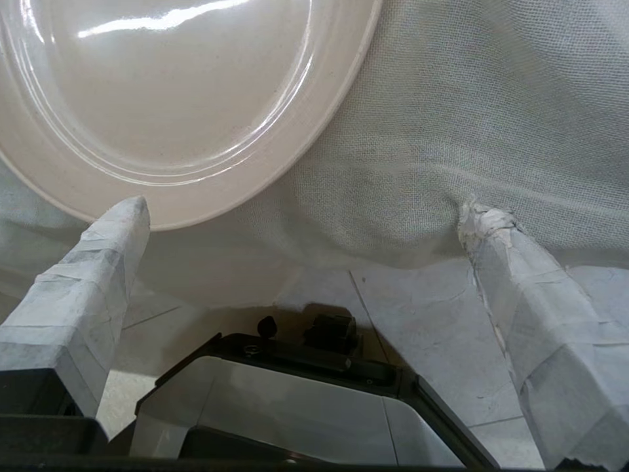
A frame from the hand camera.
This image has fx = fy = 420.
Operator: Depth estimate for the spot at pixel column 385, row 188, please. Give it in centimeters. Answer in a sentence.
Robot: The spot at pixel column 385, row 188 sits 16.7 centimeters from the camera.
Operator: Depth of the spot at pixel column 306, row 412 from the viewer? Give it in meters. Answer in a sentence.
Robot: The estimated depth of the spot at pixel column 306, row 412 from the camera is 0.441 meters.
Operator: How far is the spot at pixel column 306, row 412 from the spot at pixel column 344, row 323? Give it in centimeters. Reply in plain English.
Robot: Straight-line distance, the spot at pixel column 306, row 412 to the spot at pixel column 344, row 323: 18.1 centimeters.
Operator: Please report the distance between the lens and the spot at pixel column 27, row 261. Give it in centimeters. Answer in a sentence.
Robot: From where the picture was taken, the spot at pixel column 27, row 261 is about 25.1 centimeters away.
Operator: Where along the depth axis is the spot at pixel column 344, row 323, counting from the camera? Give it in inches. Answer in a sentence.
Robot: The spot at pixel column 344, row 323 lies at roughly 23.8 inches from the camera.
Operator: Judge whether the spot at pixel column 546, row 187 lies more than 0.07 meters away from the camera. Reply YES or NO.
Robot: YES.
